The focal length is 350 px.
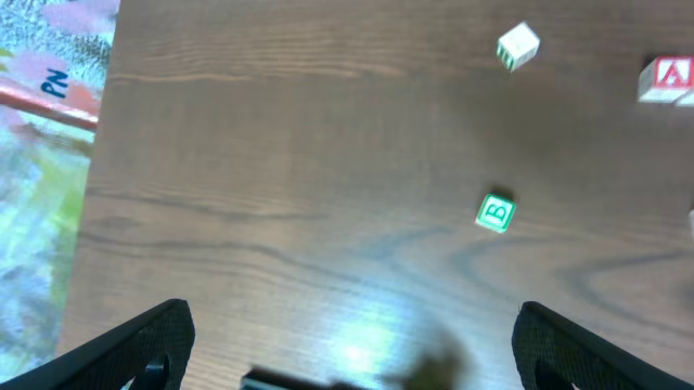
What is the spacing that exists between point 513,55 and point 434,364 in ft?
1.115

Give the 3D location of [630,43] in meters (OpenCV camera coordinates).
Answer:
(0.290, -0.157, 0.360)

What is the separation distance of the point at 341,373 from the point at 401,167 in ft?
0.826

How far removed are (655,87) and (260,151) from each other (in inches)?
17.08

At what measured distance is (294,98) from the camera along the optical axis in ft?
1.538

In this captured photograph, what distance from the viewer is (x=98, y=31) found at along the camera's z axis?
83.5cm

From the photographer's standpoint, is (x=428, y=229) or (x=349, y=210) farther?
(x=349, y=210)

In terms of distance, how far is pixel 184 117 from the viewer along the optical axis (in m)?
0.521

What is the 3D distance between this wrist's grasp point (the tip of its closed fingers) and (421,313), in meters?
0.322

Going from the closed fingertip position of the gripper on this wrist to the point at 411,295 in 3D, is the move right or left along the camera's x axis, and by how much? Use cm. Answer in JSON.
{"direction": "right", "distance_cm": 7.1}

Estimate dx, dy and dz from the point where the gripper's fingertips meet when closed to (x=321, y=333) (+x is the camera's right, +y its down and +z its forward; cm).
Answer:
(-3.3, 13.2, 32.7)

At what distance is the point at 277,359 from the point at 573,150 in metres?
0.416

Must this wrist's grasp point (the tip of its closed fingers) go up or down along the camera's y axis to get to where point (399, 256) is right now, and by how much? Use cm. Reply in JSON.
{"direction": "down", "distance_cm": 3.6}

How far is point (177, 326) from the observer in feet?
0.291

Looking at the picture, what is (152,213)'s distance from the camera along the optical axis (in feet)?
1.700

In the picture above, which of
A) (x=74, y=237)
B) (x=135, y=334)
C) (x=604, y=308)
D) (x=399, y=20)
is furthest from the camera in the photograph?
(x=74, y=237)

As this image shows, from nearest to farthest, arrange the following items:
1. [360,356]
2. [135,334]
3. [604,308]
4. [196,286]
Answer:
[135,334] → [604,308] → [360,356] → [196,286]

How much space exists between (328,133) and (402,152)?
100 mm

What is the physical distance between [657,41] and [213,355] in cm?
62.4

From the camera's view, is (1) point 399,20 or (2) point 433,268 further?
(1) point 399,20

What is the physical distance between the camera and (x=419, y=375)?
385 millimetres

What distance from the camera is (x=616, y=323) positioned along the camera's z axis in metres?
0.337

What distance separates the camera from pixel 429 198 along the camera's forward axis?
40.3 cm

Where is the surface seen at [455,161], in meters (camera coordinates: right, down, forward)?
(0.120, -0.038, 0.399)

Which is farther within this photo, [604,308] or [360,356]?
[360,356]

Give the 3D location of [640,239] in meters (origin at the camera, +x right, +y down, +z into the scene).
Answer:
(0.283, 0.043, 0.339)

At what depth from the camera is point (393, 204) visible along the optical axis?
16.32 inches
